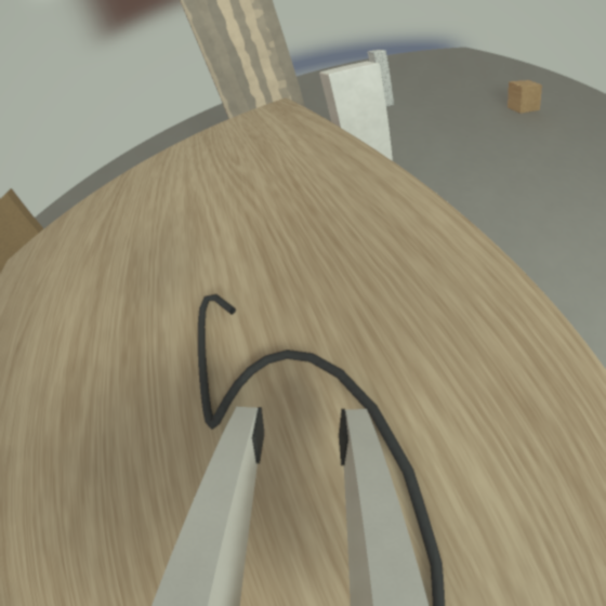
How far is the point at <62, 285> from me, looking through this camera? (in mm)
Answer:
276 mm
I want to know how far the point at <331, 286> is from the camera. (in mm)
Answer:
176 mm
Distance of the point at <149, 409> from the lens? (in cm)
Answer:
15.5 cm
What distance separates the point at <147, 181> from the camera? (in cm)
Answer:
37.4 cm
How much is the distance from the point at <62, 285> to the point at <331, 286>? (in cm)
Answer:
30.1 cm
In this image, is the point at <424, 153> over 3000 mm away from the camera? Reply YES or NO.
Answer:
NO
